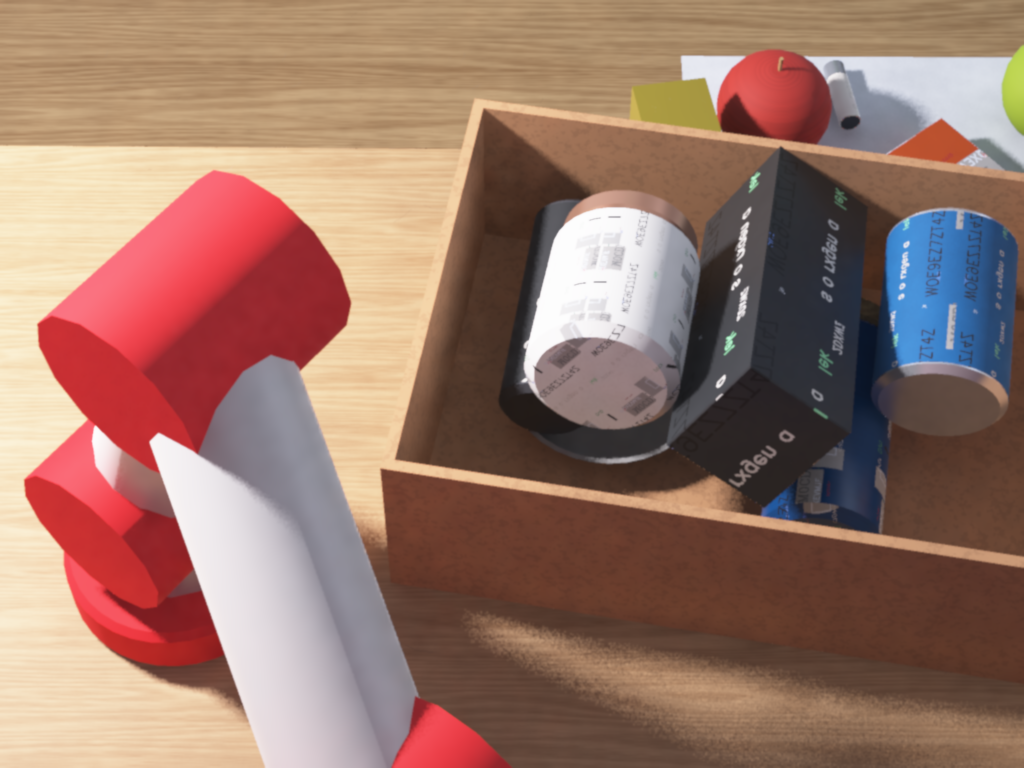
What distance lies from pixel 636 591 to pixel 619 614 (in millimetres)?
30

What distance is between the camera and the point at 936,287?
1128 mm

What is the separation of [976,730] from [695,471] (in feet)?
0.710

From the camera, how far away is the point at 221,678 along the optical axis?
1.126m

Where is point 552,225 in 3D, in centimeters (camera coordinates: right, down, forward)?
(2.4, -9.2, 120.1)

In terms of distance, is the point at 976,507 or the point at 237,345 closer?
the point at 237,345

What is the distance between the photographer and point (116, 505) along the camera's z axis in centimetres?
102.3

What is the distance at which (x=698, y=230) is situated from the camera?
125.9 centimetres

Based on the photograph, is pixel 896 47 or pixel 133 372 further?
pixel 896 47

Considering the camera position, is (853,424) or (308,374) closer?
(853,424)

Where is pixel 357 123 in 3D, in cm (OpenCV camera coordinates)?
(-17.4, -29.3, 232.0)

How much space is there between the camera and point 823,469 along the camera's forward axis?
1122mm

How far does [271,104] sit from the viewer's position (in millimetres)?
2336

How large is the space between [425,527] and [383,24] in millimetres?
1400

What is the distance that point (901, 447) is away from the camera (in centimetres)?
120.9

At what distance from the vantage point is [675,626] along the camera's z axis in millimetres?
1143

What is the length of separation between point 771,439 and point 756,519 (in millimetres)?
43
